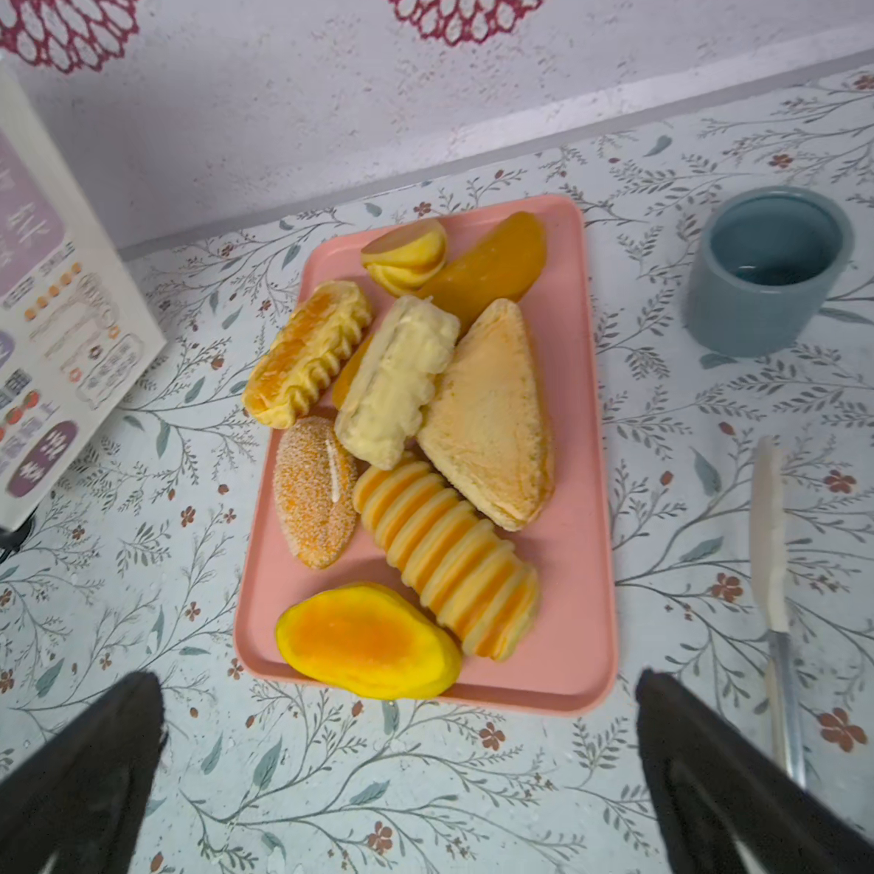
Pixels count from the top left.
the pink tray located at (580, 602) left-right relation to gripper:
right
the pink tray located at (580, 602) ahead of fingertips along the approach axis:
0.17 metres
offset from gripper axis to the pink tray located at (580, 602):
right: 0.12 metres, then down: 0.15 metres
